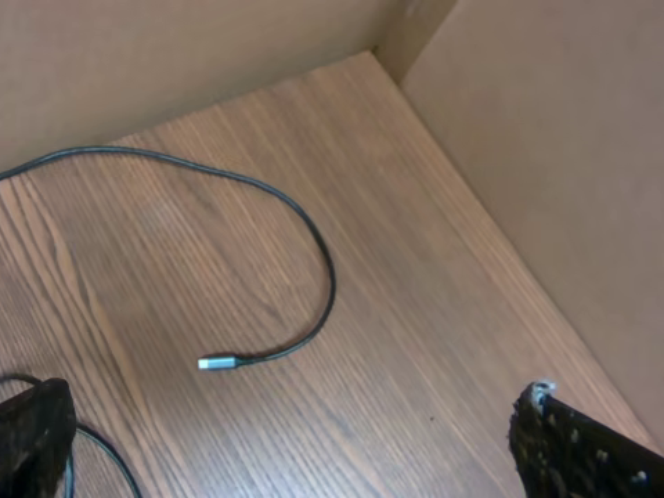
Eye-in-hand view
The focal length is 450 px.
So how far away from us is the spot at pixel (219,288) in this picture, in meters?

approx. 0.374 m

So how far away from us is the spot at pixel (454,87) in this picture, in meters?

approx. 0.462 m

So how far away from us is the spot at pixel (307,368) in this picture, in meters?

approx. 0.373 m

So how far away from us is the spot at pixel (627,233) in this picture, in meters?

approx. 0.390 m

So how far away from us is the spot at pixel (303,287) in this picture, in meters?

approx. 0.397 m

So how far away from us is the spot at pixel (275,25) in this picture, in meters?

approx. 0.411 m

